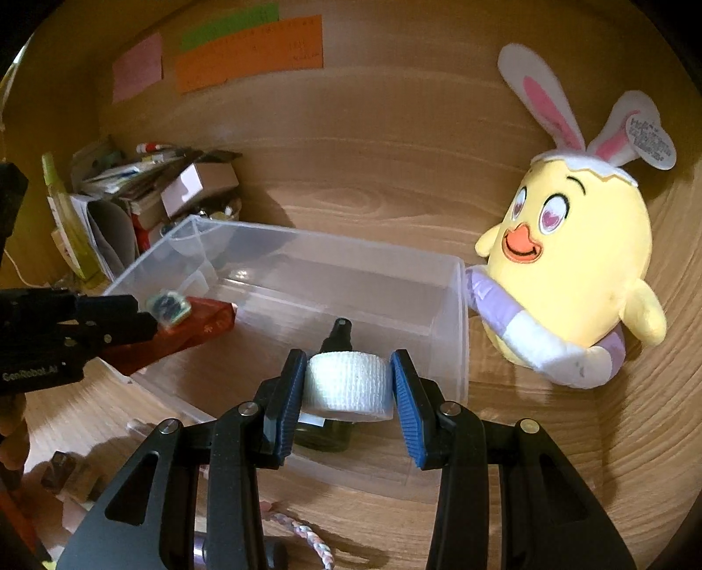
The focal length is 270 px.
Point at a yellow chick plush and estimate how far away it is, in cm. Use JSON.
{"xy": [569, 252], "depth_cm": 12.1}
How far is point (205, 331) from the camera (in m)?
0.184
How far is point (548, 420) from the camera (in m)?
0.155
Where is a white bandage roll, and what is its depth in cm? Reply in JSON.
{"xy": [347, 386], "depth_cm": 9.3}
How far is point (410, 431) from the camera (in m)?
0.076
